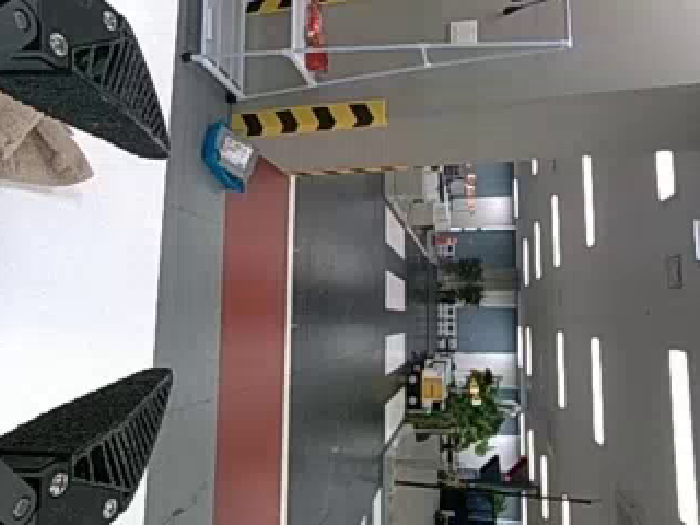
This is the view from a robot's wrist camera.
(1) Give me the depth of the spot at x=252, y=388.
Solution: Depth: 103.3 inches.
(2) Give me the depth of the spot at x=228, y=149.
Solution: Depth: 86.7 inches.
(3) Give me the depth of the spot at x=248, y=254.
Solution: Depth: 102.6 inches.
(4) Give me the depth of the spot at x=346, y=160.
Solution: Depth: 110.7 inches.
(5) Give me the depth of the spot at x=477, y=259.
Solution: Depth: 513.7 inches.
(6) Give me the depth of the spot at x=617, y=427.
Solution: Depth: 198.8 inches.
